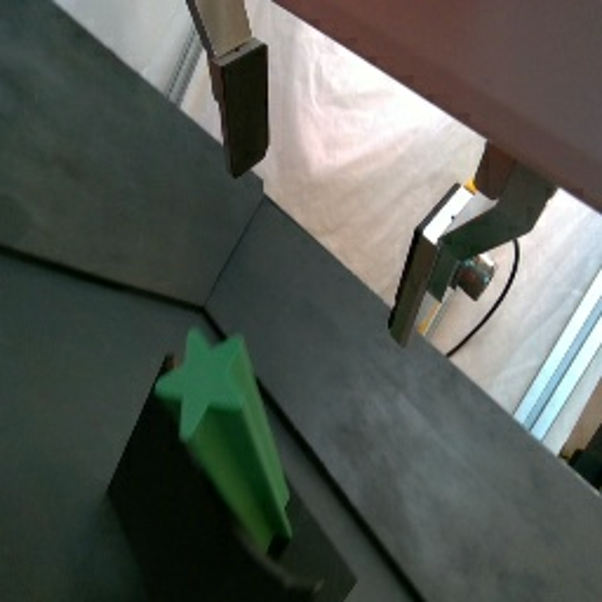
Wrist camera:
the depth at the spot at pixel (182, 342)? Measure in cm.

41.5 cm.

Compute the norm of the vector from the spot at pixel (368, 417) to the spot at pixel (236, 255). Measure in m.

0.273 m.

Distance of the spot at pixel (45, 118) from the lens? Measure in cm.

35.3 cm.

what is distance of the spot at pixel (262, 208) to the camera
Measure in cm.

63.0 cm.

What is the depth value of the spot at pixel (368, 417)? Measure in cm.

41.8 cm.

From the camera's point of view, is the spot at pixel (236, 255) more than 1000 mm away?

No.

